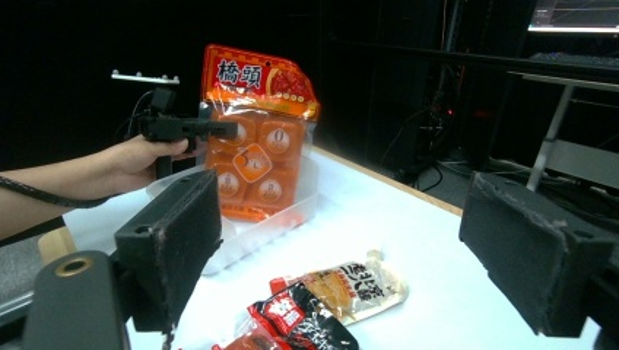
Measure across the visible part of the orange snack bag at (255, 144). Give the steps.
Physical size ~ 25.9 cm
Edges: (248, 219), (264, 56)
Apparent size = sqrt((264 - 248)**2 + (219 - 56)**2) = 164 px
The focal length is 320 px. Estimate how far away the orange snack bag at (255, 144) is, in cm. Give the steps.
Depth = focal length * physical size / apparent size = 320 * 25.9 / 164 = 50.5 cm
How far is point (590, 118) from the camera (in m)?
1.51
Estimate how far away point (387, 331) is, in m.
0.35
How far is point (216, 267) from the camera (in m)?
0.42
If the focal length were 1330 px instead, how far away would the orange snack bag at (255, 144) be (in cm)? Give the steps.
Depth = focal length * physical size / apparent size = 1330 * 25.9 / 164 = 210.0 cm
